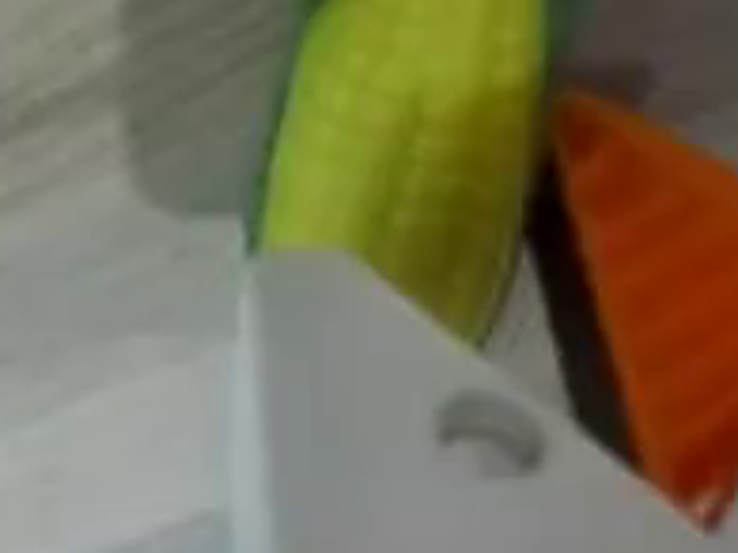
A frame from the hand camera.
- less depth (point (x=172, y=138) vs point (x=164, y=467)): point (x=172, y=138)
- lens-to-point (x=285, y=28) distance: 18 centimeters
- lens-to-point (x=440, y=183) distance: 18 centimeters
- point (x=153, y=392) camera range: 22 centimeters
- point (x=217, y=1) z distance from camera: 17 centimeters
- point (x=478, y=160) range from camera: 18 centimeters
